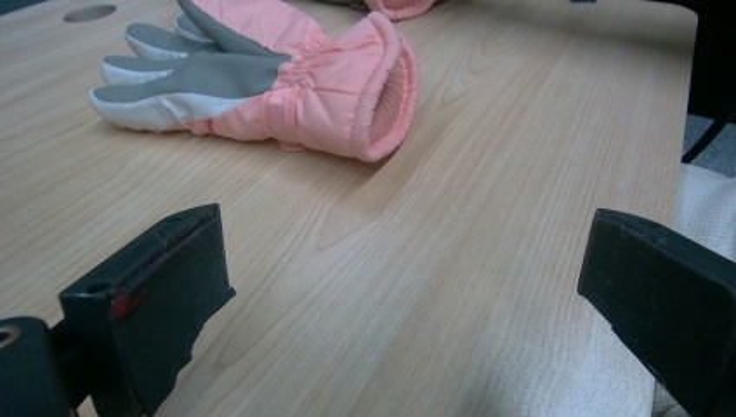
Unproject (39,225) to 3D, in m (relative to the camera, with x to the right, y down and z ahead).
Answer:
(-0.158, 0.008, 0.180)

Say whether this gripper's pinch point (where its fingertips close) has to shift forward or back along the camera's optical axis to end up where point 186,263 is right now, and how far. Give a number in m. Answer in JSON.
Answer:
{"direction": "back", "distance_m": 0.037}

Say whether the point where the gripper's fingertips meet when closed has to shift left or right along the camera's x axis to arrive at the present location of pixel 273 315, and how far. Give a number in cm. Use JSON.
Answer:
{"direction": "left", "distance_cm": 4.5}

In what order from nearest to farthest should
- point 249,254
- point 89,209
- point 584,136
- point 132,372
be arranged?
point 132,372, point 249,254, point 89,209, point 584,136

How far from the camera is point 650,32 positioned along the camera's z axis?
295 mm

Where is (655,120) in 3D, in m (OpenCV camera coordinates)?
(0.167, -0.050, 0.215)

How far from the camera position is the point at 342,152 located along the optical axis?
18.5 cm

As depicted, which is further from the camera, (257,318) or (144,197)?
(144,197)

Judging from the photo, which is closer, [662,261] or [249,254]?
[662,261]

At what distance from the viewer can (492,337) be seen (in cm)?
13.1

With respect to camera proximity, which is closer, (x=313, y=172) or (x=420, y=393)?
(x=420, y=393)

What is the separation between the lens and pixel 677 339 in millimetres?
67

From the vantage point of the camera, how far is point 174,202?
186 mm

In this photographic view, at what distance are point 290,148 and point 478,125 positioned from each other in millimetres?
108

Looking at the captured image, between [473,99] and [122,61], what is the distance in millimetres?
228

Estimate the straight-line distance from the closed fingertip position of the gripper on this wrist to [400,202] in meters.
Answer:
0.067

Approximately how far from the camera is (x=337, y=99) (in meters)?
0.179

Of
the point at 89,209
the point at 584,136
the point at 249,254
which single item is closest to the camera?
the point at 249,254

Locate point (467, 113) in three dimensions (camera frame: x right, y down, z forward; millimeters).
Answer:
(62, -57, 227)

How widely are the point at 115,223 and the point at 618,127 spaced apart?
0.888 feet

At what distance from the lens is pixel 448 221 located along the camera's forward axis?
0.169 meters

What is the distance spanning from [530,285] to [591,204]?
0.191 ft

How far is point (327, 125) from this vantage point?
0.181 metres

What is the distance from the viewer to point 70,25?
0.361 metres

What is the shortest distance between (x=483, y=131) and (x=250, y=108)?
0.425ft

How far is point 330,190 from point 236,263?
5.6cm

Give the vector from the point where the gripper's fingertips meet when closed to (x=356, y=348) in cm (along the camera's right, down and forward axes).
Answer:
(-1.4, 4.2, 1.9)
